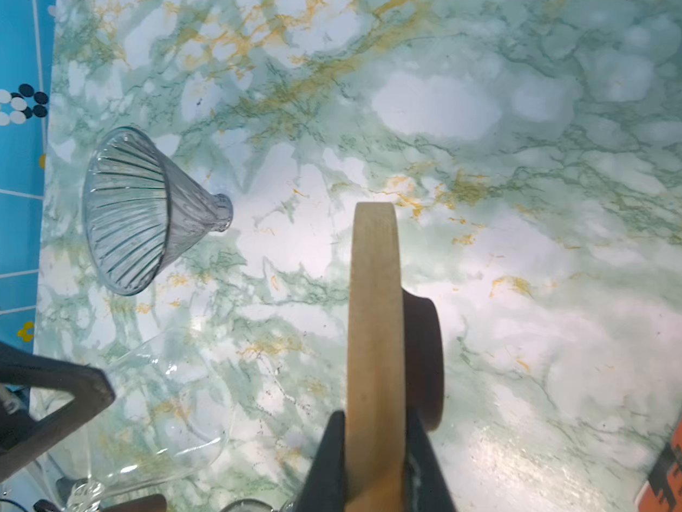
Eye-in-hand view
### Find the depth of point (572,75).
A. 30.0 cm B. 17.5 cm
B

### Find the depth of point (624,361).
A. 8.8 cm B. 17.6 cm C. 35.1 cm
B

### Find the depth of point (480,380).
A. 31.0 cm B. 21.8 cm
B

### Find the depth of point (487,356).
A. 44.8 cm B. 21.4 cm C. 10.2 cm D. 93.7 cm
B

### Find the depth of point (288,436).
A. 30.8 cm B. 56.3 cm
A

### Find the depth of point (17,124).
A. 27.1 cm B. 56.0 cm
B

